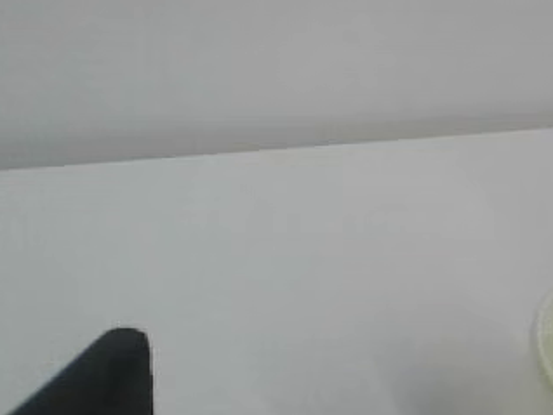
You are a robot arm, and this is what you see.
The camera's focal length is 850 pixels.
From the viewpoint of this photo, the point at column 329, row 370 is 14.8 inches away.
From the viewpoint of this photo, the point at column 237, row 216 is 17.4 inches away.
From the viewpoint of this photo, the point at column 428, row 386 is 14.9 inches away.
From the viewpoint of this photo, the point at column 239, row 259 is 16.5 inches away.
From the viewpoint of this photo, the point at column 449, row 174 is 19.5 inches away.
